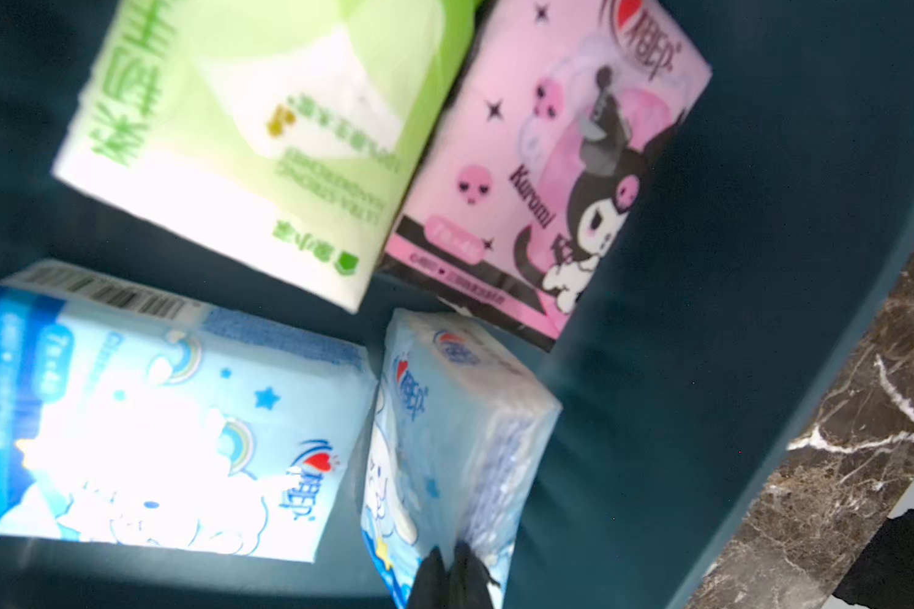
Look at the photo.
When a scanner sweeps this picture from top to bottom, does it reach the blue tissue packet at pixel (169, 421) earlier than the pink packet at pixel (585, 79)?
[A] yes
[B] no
B
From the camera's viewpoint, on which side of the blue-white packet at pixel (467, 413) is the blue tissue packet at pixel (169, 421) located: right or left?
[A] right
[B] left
B
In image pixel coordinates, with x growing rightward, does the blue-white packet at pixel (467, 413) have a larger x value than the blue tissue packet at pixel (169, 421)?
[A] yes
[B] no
A
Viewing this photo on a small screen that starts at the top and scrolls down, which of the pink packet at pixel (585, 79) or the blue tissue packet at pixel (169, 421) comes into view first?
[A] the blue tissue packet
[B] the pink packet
B
